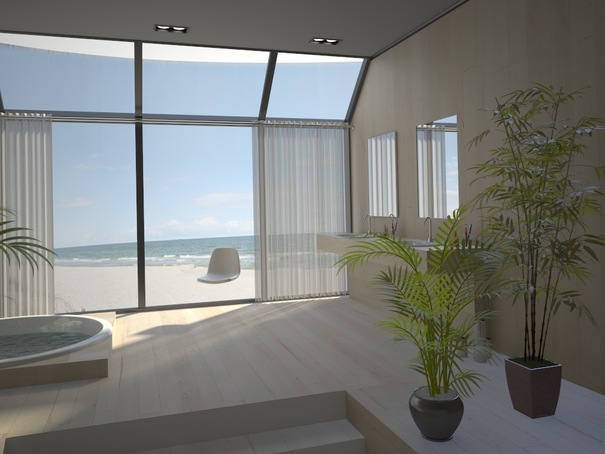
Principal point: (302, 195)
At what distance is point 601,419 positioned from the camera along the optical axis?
2.69 meters

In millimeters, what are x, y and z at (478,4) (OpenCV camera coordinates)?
(1358, -1476, 4041)

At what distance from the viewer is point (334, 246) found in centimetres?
557

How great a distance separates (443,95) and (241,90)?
487 inches

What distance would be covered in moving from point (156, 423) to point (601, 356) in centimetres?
255

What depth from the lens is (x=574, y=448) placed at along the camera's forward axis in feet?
7.81

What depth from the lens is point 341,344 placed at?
13.7 ft

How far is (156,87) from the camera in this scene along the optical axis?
1572 cm

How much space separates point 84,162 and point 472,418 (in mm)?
14277

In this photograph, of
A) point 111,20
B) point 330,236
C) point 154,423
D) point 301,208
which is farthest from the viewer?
point 301,208

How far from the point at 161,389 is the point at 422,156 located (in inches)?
118

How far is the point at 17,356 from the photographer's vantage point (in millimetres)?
3994

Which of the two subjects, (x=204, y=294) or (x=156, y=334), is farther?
(x=204, y=294)

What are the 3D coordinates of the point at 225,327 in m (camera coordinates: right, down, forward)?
(-0.72, 1.23, 4.85)

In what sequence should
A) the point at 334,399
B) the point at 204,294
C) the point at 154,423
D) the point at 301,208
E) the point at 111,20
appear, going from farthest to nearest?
the point at 204,294, the point at 301,208, the point at 111,20, the point at 334,399, the point at 154,423

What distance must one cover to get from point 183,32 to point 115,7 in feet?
2.50

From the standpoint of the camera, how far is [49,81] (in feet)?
47.6

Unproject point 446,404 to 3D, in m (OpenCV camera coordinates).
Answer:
(0.67, 0.97, 2.43)

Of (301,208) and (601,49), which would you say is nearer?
(601,49)

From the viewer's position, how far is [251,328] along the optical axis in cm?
481

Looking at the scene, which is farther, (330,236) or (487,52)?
(330,236)

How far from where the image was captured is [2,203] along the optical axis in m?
5.17

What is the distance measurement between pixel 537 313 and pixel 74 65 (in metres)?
14.6
